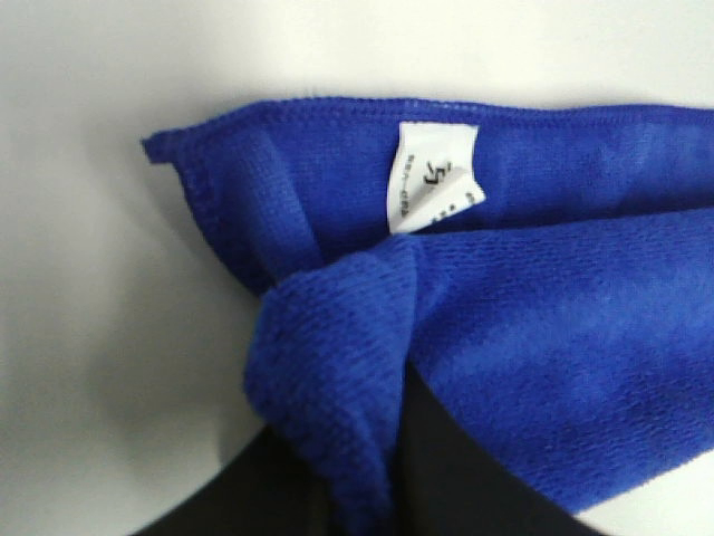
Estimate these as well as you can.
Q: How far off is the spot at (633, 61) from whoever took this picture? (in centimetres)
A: 18.6 centimetres
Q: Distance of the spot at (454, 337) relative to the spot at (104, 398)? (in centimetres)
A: 7.4 centimetres
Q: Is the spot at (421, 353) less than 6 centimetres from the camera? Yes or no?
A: no
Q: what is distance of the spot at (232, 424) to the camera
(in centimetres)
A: 12.2 centimetres
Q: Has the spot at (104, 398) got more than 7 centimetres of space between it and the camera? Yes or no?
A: yes
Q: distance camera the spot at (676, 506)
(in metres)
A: 0.202 metres
